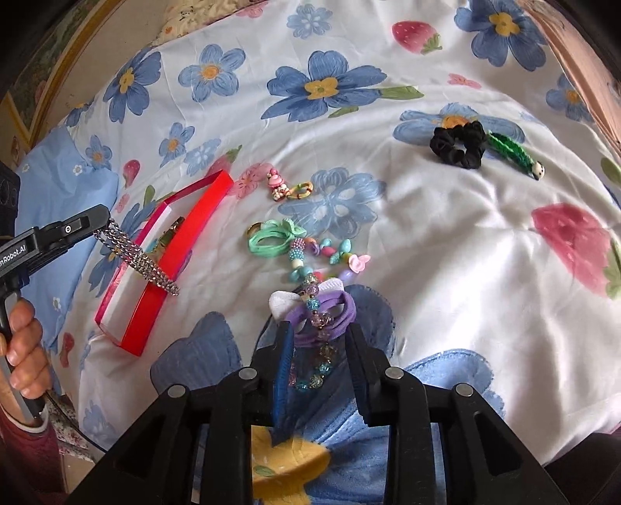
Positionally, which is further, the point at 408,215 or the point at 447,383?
the point at 408,215

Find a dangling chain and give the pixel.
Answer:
[140, 260]

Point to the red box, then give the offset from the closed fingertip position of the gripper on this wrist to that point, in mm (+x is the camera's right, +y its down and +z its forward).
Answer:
(155,307), offset (-182, 10, 97)

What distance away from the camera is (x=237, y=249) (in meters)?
0.240

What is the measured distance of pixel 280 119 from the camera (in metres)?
0.418

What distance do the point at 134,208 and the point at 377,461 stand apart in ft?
2.394

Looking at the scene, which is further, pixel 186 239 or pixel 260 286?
pixel 186 239

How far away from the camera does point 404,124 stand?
10.25 inches

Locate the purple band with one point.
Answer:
(342, 311)

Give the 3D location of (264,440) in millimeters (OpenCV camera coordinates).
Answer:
(-31, 106, 115)

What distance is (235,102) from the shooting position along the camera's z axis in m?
0.476

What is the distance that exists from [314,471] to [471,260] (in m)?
0.159

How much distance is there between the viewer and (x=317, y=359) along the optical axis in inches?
5.36

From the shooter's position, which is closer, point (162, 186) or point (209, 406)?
point (209, 406)

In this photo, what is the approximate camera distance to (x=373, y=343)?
0.124m

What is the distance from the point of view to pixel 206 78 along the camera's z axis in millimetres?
417

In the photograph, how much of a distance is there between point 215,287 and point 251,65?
1.800 feet

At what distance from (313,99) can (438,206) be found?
403 mm

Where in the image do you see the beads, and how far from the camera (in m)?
[315,375], 0.130 m

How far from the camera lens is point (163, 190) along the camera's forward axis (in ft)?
1.600

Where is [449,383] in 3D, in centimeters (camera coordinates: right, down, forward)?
(7.3, 6.3, 10.3)
